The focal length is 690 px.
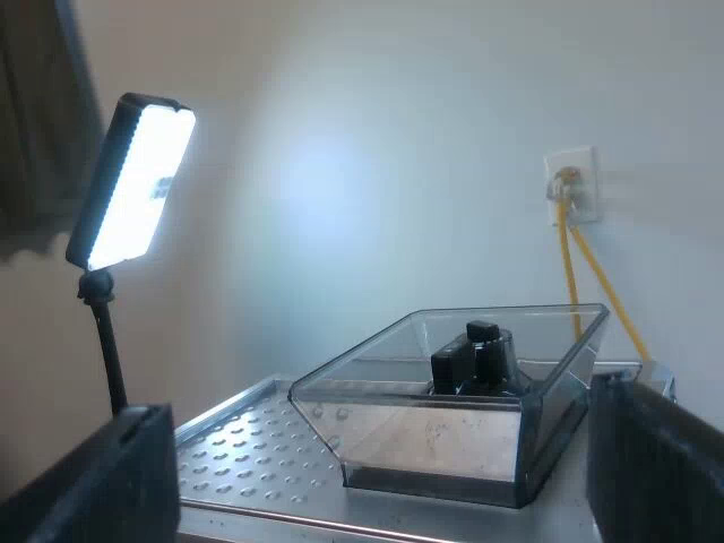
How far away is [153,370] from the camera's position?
1.624 m

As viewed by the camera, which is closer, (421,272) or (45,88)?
(421,272)

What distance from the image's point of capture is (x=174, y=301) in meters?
1.542

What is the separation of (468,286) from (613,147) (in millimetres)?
322

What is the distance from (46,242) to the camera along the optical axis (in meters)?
1.680

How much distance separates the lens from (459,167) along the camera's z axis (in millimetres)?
1165

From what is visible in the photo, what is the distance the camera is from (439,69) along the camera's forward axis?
3.767ft

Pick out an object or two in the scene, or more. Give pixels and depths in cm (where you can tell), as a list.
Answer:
- lit lamp [136,181]: 85.6 cm
- open bean hopper [453,424]

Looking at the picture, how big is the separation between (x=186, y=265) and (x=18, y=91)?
0.516 m

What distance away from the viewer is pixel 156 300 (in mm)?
1570

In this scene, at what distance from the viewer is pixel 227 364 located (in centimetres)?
150.3

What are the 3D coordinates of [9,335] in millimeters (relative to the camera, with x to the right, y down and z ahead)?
(-952, 135, 1832)

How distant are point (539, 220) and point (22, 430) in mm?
1518

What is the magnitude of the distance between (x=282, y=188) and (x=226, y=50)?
28.7 cm

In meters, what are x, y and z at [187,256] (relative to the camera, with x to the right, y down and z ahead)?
(-0.400, -0.060, 1.499)

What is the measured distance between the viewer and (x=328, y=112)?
1.264 meters

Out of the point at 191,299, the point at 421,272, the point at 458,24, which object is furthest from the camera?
the point at 191,299

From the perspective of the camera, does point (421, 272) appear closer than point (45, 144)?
Yes
